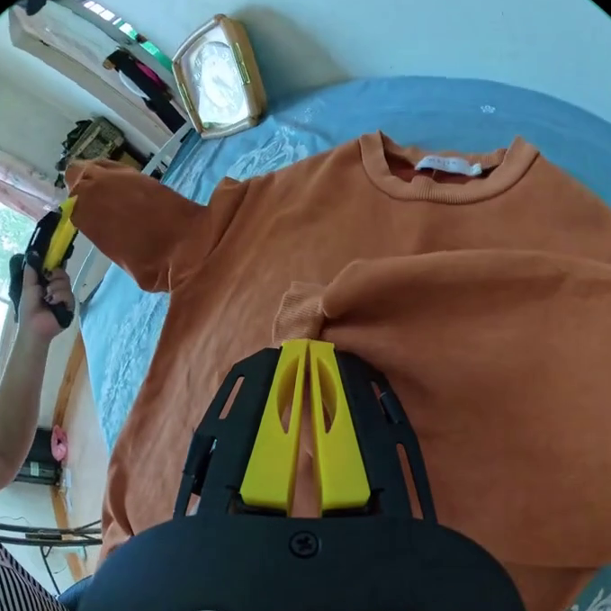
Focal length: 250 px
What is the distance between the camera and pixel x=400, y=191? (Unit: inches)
Its depth is about 11.9 inches.
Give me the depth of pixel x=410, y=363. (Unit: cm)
The camera is 21.3 centimetres from pixel x=410, y=363.
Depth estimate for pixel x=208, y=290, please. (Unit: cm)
42.0 centimetres from the camera.
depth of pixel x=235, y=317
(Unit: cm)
Close to 36.8 centimetres.
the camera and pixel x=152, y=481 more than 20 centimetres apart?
Yep.
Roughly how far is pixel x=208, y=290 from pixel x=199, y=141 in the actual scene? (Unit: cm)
approx 96.6 centimetres
